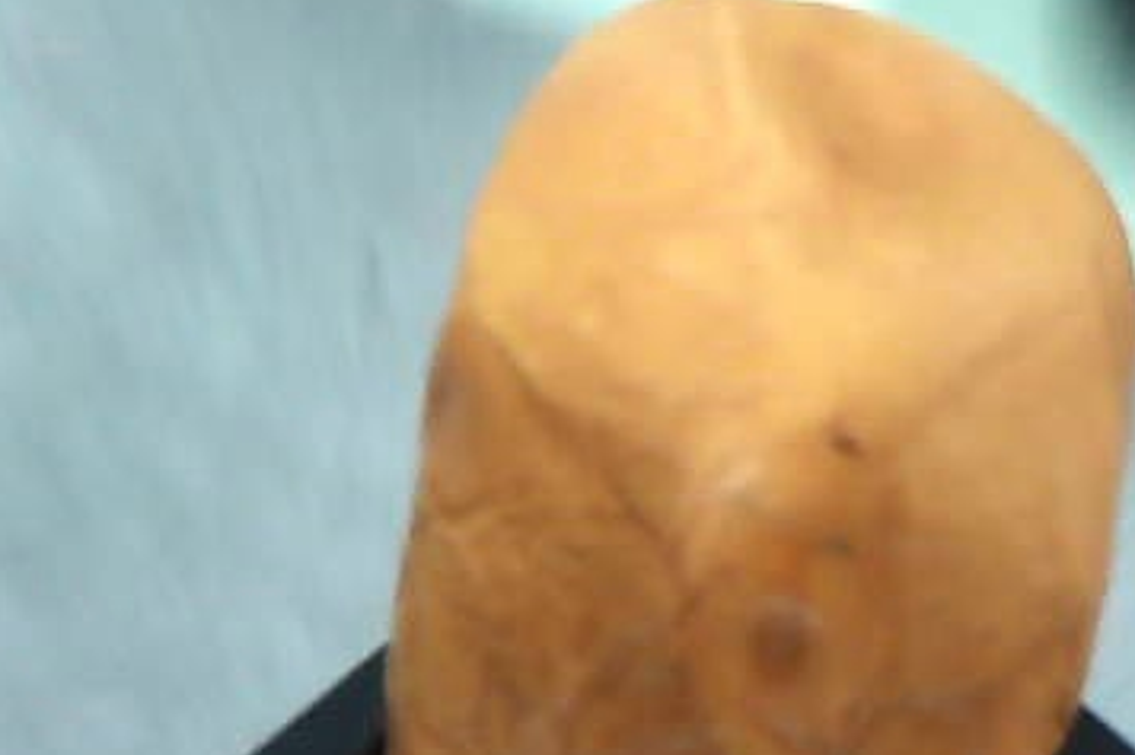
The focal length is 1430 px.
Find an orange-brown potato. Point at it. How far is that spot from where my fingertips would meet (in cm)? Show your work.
Where the fingertips would meet: at (681, 681), depth ≈ 12.3 cm
Orange-brown potato: at (782, 396), depth ≈ 8.7 cm
Ahead = object depth - fingertip depth = 8.7 - 12.3 = -3.6 cm
Right of the fingertips ≈ 0.6 cm
Down from the fingertips ≈ -2.6 cm
Distance = sqrt(ahead^2 + right^2 + down^2) = sqrt((-3.6)^2 + 0.6^2 + (-2.6)^2) = 4.5 cm
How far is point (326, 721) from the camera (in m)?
0.103
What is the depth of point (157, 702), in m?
0.281
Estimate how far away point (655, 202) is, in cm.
8.8
